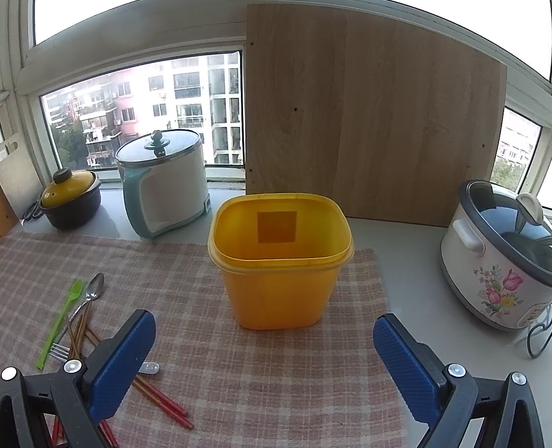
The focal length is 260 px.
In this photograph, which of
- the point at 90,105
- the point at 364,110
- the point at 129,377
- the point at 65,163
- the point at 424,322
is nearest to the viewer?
the point at 129,377

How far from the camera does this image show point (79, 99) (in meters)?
0.513

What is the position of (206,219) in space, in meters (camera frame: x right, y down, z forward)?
(-0.135, -0.008, 0.506)

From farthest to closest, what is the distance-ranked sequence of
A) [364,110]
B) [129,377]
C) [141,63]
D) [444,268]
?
1. [141,63]
2. [364,110]
3. [444,268]
4. [129,377]

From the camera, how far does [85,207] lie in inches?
18.36

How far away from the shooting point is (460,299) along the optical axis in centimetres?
33.8

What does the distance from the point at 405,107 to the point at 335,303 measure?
0.366m

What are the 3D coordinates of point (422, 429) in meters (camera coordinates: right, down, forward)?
(0.179, 0.239, 0.202)

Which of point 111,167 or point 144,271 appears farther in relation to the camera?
point 111,167

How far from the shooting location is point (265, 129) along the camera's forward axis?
457 millimetres

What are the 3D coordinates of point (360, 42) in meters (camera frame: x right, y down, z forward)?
(0.150, -0.316, 0.362)

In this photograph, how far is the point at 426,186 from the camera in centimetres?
48.0

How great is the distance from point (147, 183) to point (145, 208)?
0.043 metres

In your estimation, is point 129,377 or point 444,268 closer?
point 129,377

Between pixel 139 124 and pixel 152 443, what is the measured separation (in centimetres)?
66.5

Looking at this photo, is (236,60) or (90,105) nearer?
(236,60)

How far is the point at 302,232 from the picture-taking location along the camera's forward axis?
1.136ft

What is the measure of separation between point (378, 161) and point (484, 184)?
0.229m

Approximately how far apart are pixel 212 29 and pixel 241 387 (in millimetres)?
571

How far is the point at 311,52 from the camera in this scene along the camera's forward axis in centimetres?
38.0

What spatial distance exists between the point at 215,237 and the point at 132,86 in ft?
1.693

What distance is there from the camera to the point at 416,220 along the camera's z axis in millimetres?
520

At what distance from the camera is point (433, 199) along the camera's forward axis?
19.37 inches
